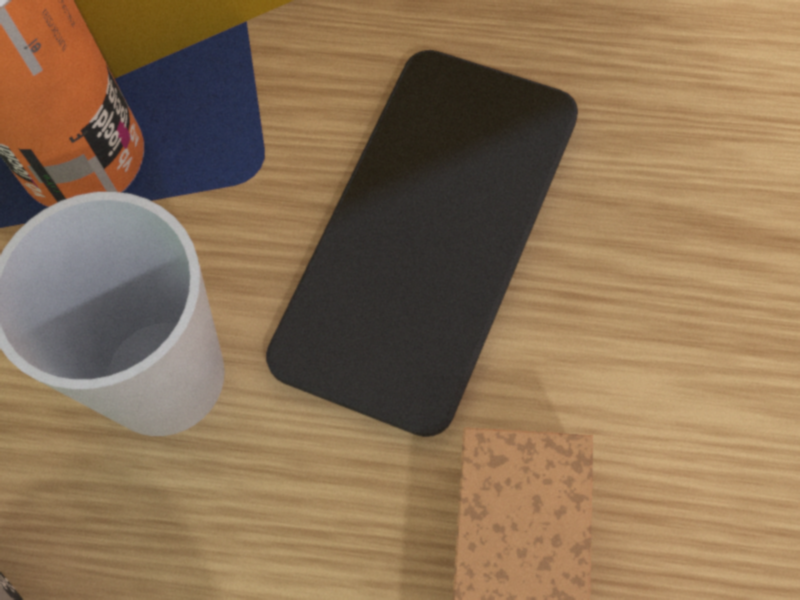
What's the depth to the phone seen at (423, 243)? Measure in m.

0.453 meters

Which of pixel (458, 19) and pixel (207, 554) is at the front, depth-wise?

pixel (207, 554)

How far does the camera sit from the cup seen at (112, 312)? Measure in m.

0.434 meters

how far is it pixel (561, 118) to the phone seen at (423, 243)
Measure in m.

0.078 meters

